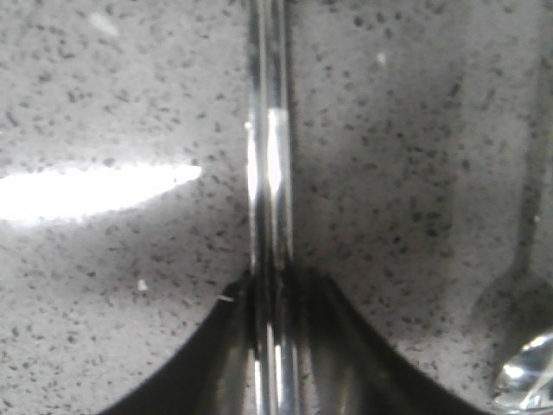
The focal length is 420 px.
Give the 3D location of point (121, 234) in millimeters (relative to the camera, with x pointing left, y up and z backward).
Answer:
(41, -10, -116)

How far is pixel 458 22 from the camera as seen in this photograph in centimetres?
10.6

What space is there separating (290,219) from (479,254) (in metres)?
0.057

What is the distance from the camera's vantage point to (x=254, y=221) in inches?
4.58

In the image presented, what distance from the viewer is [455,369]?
135mm

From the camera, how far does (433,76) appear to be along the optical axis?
10.9 centimetres

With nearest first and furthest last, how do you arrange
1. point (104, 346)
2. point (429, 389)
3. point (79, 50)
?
1. point (429, 389)
2. point (79, 50)
3. point (104, 346)

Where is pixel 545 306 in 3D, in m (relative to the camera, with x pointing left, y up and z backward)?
(-0.081, -0.033, -0.129)

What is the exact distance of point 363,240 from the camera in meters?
0.121

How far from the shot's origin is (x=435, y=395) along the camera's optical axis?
6.5 cm

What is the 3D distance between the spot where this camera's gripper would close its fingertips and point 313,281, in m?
0.013

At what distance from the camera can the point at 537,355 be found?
0.128m

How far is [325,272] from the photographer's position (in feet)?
0.403

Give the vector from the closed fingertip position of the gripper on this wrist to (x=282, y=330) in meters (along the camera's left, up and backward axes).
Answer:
(0.001, -0.007, -0.008)

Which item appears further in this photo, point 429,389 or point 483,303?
point 483,303

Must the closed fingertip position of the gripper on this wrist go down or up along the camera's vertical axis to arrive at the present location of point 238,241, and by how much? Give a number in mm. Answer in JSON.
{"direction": "up", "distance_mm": 20}

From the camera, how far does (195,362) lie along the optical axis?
0.076 meters

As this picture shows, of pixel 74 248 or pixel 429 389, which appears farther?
pixel 74 248

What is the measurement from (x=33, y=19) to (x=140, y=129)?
34 mm

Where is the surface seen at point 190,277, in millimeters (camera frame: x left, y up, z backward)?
(24, -23, -121)

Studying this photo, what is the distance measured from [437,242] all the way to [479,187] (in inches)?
0.75

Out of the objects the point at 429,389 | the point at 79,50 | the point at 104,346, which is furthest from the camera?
the point at 104,346

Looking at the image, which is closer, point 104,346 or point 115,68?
point 115,68

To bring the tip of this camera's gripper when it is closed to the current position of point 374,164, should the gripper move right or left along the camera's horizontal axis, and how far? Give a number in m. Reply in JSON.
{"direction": "right", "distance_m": 0.024}

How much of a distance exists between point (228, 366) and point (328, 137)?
0.062 meters

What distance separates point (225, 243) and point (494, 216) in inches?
3.00

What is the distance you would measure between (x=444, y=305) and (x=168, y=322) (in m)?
0.082
